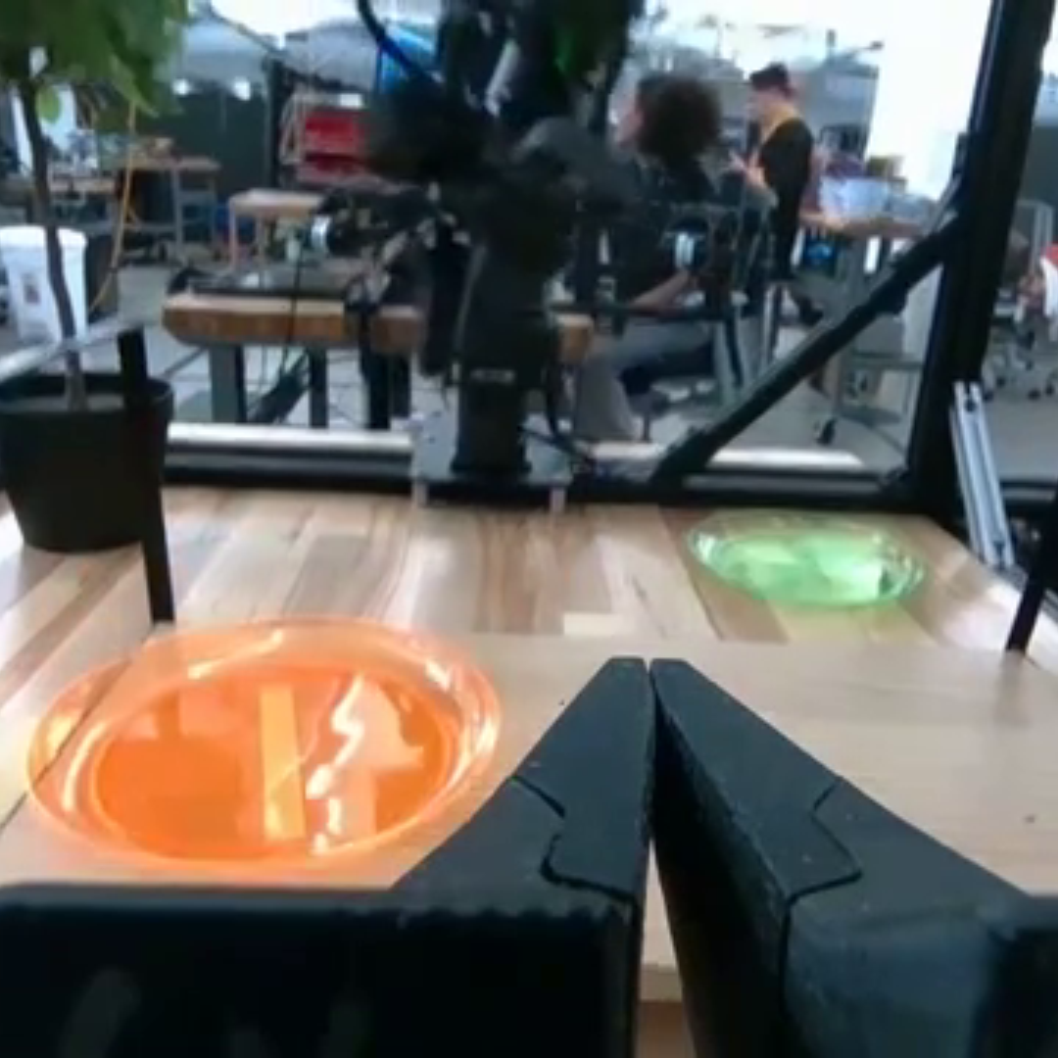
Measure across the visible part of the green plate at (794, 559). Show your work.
True size: about 16.8 cm
Edges: (690, 551), (922, 570)
Apparent size = sqrt((922 - 690)^2 + (570 - 551)^2) = 233 px
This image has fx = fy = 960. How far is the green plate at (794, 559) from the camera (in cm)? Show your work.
Depth = focal length * true size / apparent size = 960 * 16.8 / 233 = 69.2 cm
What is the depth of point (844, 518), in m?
0.783
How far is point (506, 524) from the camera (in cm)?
72.0
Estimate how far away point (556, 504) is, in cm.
75.8
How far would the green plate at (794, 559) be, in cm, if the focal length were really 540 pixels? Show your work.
Depth = focal length * true size / apparent size = 540 * 16.8 / 233 = 38.9 cm
